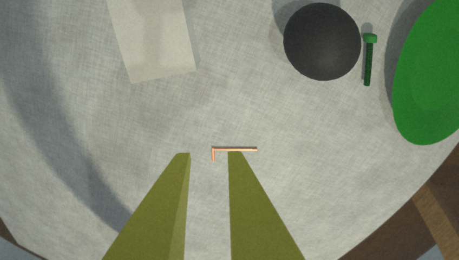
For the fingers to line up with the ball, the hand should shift 77 mm to the right.
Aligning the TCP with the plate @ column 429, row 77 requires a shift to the right.
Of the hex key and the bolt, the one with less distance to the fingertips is the hex key.
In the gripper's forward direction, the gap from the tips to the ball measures 66 mm.
